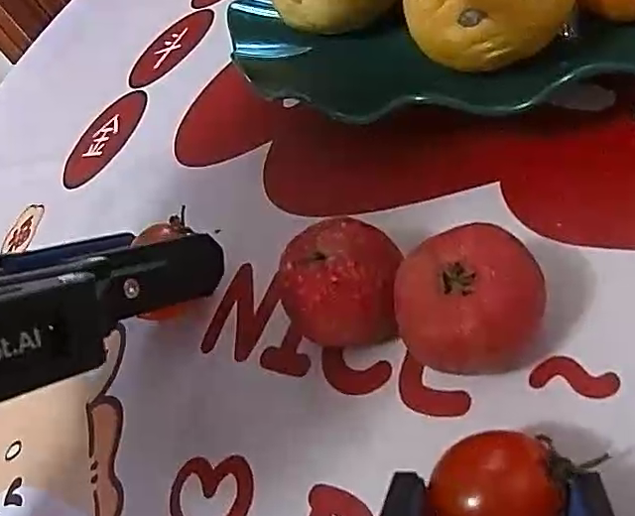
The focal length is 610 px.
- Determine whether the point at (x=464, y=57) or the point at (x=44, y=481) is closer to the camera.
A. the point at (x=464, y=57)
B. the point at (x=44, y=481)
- A
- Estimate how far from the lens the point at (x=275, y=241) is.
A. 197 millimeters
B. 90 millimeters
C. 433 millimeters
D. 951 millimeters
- A
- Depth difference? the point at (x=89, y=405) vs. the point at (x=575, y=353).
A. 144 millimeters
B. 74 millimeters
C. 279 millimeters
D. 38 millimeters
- B
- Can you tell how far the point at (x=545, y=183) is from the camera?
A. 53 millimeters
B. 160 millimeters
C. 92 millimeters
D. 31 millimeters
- B
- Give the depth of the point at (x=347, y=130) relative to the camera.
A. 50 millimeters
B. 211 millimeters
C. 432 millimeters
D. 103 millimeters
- B
